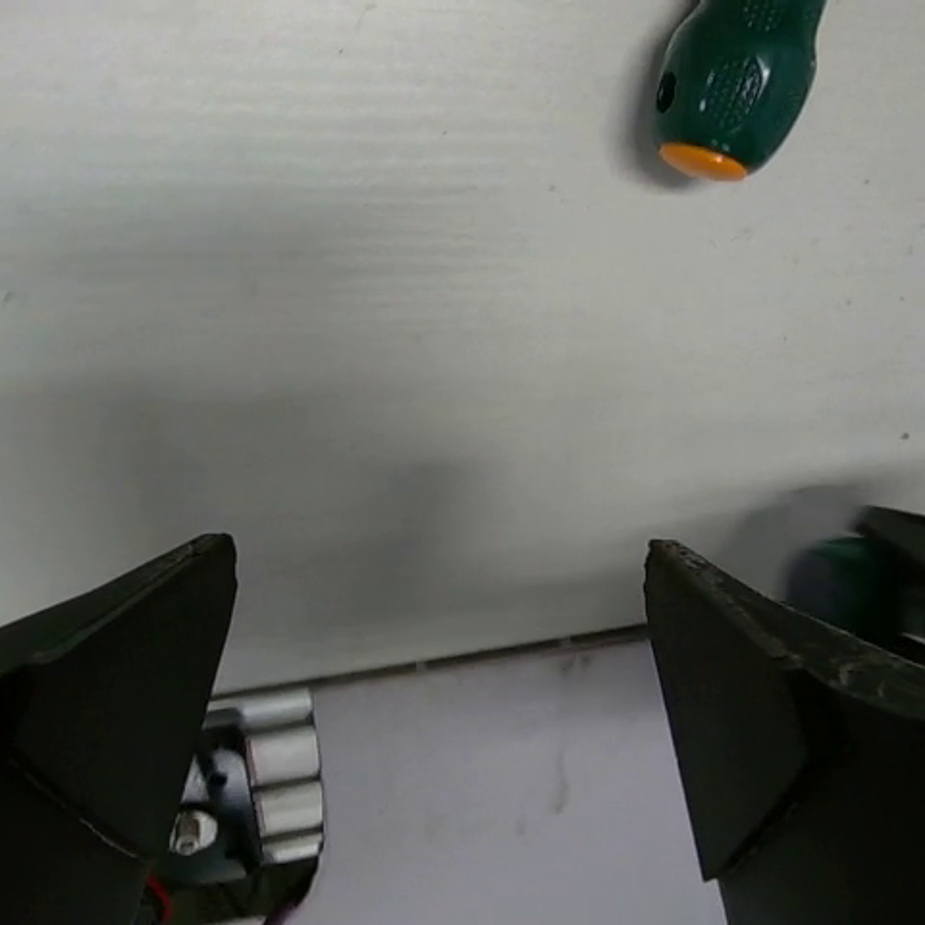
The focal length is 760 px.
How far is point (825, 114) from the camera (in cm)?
20.5
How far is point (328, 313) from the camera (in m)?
0.198
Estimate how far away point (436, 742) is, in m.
0.282
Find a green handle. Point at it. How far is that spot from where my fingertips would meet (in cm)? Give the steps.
Where the fingertips would meet: pixel (436, 555), depth ≈ 14.9 cm
Green handle: pixel (740, 56), depth ≈ 16.5 cm
Forward = object depth − fingertip depth = 16.5 − 14.9 = 1.6 cm
Right of the fingertips ≈ 6.6 cm
Down from the fingertips ≈ -10.8 cm
Straight-line distance = √(forward² + right² + down²) = √(1.6² + 6.6² + (-10.8)²) = 12.8 cm
